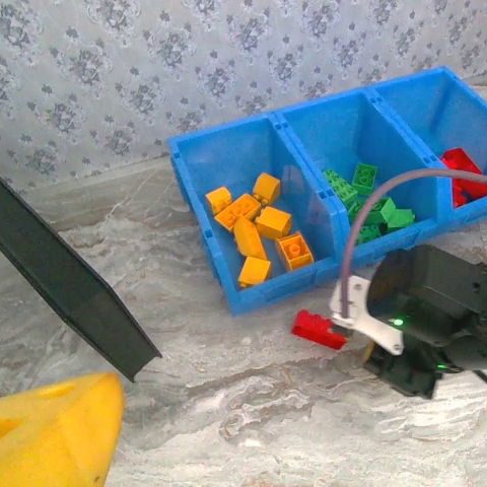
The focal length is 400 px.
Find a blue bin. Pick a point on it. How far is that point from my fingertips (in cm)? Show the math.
Where the fingertips would meet: at (303, 393), depth ≈ 9.3 cm
Blue bin: at (228, 154), depth ≈ 57.8 cm
Forward = object depth - fingertip depth = 57.8 - 9.3 = 48.5 cm
Right of the fingertips ≈ -10.2 cm
Down from the fingertips ≈ -16.5 cm
Total distance = √(forward² + right² + down²) = √(48.5² + (-10.2)² + (-16.5)²) = 52.2 cm
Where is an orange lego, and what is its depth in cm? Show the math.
Position in the image: (294, 253)
Opposite edges: (280, 257), (307, 245)
Size in the image = √((307 - 280)² + (257 - 245)²) = 30 px
Real size ≈ 3.8 cm
Depth = focal length × real size / size in the image = 400 × 3.8 / 30 = 50.7 cm
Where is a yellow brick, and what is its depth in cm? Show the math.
Position in the image: (274, 222)
Opposite edges: (257, 218), (289, 229)
Size in the image = √((289 - 257)² + (229 - 218)²) = 34 px
Real size ≈ 4.7 cm
Depth = focal length × real size / size in the image = 400 × 4.7 / 34 = 55.3 cm
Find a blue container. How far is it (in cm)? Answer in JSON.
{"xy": [396, 126], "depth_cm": 55.3}
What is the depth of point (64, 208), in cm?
60.7
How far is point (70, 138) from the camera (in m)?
0.595
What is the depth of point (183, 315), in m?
0.509
